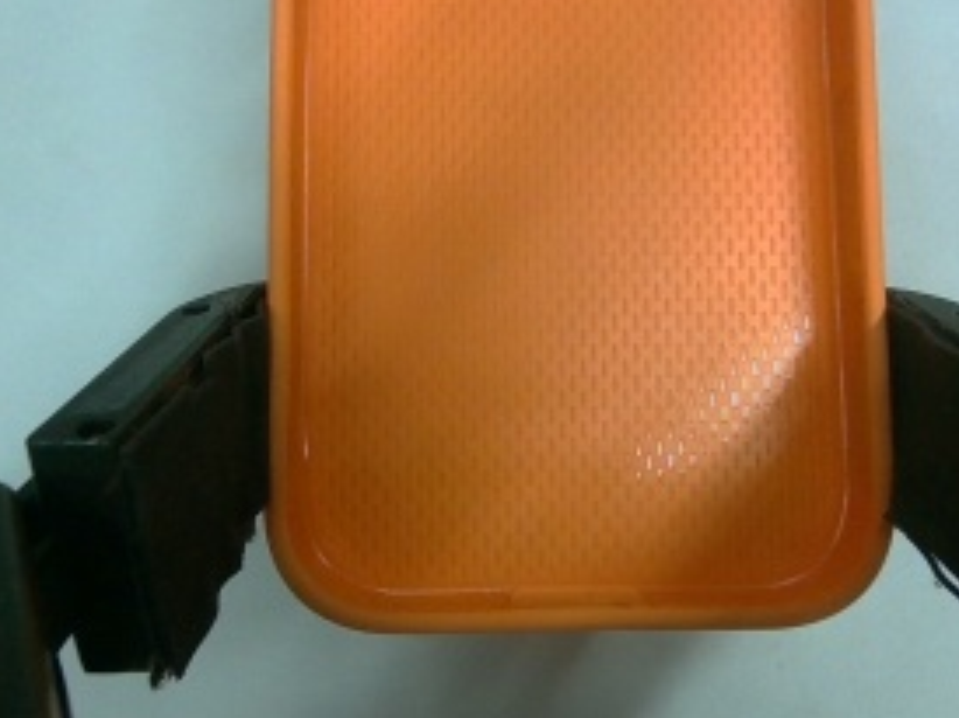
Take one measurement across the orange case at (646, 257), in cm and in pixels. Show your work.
Actual size ≈ 6.9 cm
Edges: (274, 257), (880, 257)
Size in pixels = 880 - 274 = 606 px
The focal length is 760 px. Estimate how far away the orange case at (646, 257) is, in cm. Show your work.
Distance = focal length * actual size / size in pixels = 760 * 6.9 / 606 = 8.7 cm
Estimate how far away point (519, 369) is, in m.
0.09
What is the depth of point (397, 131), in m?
0.09
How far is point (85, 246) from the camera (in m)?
0.16
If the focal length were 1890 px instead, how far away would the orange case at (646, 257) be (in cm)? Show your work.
Distance = focal length * actual size / size in pixels = 1890 * 6.9 / 606 = 21.5 cm
